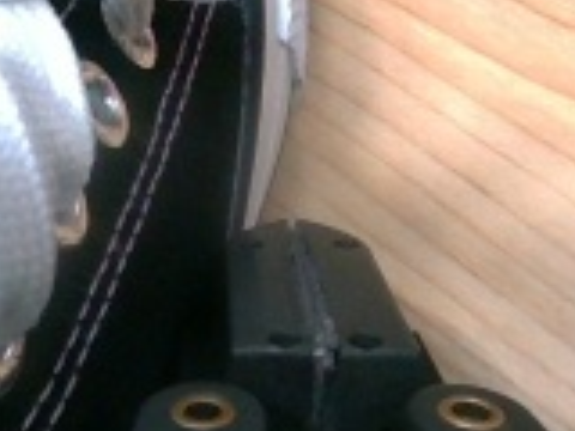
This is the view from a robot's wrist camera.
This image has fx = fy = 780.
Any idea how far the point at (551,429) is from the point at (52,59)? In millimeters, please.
98

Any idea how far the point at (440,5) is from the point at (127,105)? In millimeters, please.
95

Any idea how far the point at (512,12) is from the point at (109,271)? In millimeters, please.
114

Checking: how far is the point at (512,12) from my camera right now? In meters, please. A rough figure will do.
0.16

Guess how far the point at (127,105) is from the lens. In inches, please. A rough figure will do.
3

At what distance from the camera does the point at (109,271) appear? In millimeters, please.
81

